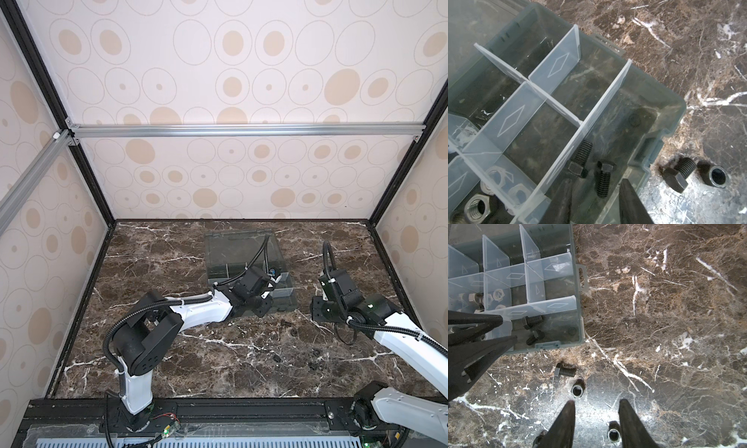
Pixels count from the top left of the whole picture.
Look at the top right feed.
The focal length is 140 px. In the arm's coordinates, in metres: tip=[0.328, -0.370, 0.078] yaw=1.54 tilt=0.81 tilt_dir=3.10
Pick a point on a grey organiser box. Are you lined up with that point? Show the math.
Grey organiser box: pixel (674, 109)
Spot straight below the gripper: (595, 176)
Offset right in the image ≈ 0.077 m
Offset up in the image ≈ 0.058 m
Image right, in the arm's axes = (cos(yaw), sin(yaw)) = (cos(1.54), sin(1.54)) = (0.031, 1.000)
Image up, in the arm's axes = (-sin(yaw), cos(yaw)) = (-1.000, 0.031)
Move = offset right × image right + offset up × image up = 0.077 × (0.031, 1.000) + 0.058 × (-1.000, 0.031) = (-0.056, 0.079) m
New position = tip + move = (0.328, -0.370) + (-0.056, 0.079) = (0.272, -0.291) m
Distance to move = √((-0.056)² + 0.079²) = 0.097 m
Lined up (within 0.02 m)? 0.097 ≥ 0.02, so no
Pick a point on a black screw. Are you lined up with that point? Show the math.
Black screw: pixel (603, 182)
Spot straight below the gripper: (595, 176)
Offset right in the image ≈ 0.008 m
Offset up in the image ≈ -0.005 m
Image right, in the arm's axes = (cos(yaw), sin(yaw)) = (cos(1.54), sin(1.54)) = (0.031, 1.000)
Image up, in the arm's axes = (-sin(yaw), cos(yaw)) = (-1.000, 0.031)
Move = offset right × image right + offset up × image up = 0.008 × (0.031, 1.000) + (-0.005) × (-1.000, 0.031) = (0.005, 0.008) m
New position = tip + move = (0.328, -0.370) + (0.005, 0.008) = (0.333, -0.362) m
Distance to move = √(0.005² + 0.008²) = 0.009 m
Lined up (within 0.02 m)? 0.009 < 0.02, so yes
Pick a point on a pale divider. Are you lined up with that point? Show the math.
Pale divider: pixel (605, 98)
Spot straight below the gripper: (595, 176)
Offset right in the image ≈ 0.008 m
Offset up in the image ≈ 0.064 m
Image right, in the arm's axes = (cos(yaw), sin(yaw)) = (cos(1.54), sin(1.54)) = (0.031, 1.000)
Image up, in the arm's axes = (-sin(yaw), cos(yaw)) = (-1.000, 0.031)
Move = offset right × image right + offset up × image up = 0.008 × (0.031, 1.000) + 0.064 × (-1.000, 0.031) = (-0.064, 0.010) m
New position = tip + move = (0.328, -0.370) + (-0.064, 0.010) = (0.264, -0.360) m
Distance to move = √((-0.064)² + 0.010²) = 0.065 m
Lined up (within 0.02 m)? 0.065 ≥ 0.02, so no
